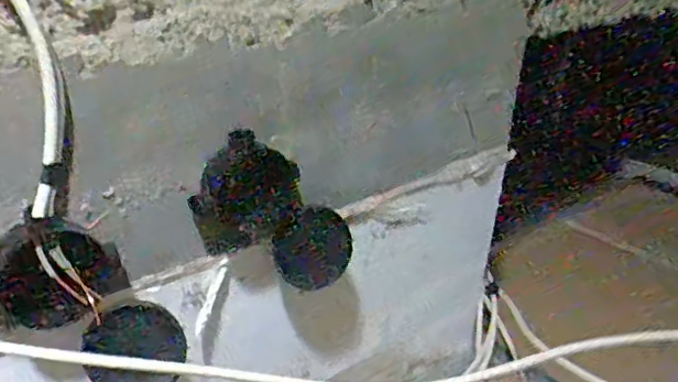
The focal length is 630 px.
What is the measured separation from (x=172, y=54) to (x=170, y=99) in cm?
3.5

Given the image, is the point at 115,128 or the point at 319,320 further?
the point at 319,320

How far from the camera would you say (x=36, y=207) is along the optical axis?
0.457 m

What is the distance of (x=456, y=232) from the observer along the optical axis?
0.846 meters

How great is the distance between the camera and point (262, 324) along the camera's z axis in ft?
2.169

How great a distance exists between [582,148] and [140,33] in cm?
49.9

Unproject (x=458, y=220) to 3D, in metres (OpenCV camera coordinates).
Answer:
(0.157, 0.041, 0.840)

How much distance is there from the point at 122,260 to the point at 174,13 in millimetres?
207

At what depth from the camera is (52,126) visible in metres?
0.451

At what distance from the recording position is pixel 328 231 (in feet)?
2.065

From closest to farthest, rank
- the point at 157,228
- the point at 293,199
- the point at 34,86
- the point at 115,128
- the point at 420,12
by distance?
the point at 34,86 < the point at 115,128 < the point at 157,228 < the point at 293,199 < the point at 420,12

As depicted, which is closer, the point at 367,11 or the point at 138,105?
the point at 138,105

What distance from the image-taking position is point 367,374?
2.540 ft

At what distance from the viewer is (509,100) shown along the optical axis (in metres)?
0.804

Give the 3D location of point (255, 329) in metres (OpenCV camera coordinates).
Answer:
(-0.089, 0.148, 0.658)

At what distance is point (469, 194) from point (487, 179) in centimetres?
3.3

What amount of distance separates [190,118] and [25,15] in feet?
0.477

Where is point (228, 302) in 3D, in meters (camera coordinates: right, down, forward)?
(-0.112, 0.113, 0.625)

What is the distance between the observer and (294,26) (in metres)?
0.575

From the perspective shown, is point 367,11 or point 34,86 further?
point 367,11

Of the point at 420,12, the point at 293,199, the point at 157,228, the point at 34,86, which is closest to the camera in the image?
the point at 34,86

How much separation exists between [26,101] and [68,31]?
0.191 feet

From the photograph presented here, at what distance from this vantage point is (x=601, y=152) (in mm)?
696
